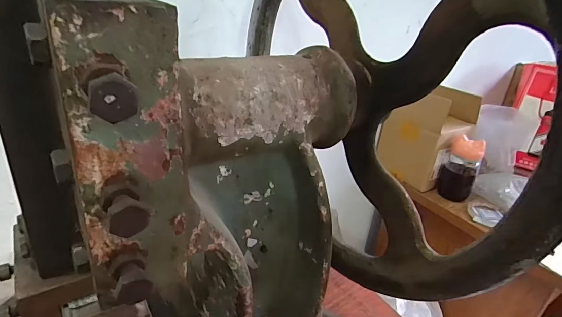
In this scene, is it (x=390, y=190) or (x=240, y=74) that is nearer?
(x=240, y=74)

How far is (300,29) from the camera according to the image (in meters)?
0.63

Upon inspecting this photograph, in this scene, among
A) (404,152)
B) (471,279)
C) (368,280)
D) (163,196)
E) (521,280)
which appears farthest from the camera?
(404,152)

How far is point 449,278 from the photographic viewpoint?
0.960 feet

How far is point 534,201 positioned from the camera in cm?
23.0

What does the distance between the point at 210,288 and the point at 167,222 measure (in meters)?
0.19

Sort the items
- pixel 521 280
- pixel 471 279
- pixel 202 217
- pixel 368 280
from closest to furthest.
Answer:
pixel 202 217
pixel 471 279
pixel 368 280
pixel 521 280

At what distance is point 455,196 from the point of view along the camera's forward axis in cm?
83.6

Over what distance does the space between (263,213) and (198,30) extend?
1.069 feet

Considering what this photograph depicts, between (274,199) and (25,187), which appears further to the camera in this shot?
(274,199)

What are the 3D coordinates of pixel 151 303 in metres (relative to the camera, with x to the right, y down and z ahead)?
(-0.140, 0.156, 0.378)

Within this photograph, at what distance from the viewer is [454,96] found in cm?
88.6

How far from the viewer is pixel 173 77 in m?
0.17

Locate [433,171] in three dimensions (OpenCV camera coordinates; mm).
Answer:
(362, 31, 826)

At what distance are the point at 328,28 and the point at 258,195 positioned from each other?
19.0 cm

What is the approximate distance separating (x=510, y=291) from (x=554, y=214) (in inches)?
25.85

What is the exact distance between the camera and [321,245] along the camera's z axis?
36.9 cm

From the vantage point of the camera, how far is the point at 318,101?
291 millimetres

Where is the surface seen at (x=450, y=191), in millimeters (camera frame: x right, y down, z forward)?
(406, 80, 838)

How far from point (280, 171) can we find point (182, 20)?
0.31 m

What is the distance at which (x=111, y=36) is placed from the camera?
0.14m

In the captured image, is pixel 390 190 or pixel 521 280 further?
pixel 521 280

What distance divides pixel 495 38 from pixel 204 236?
107.6 centimetres
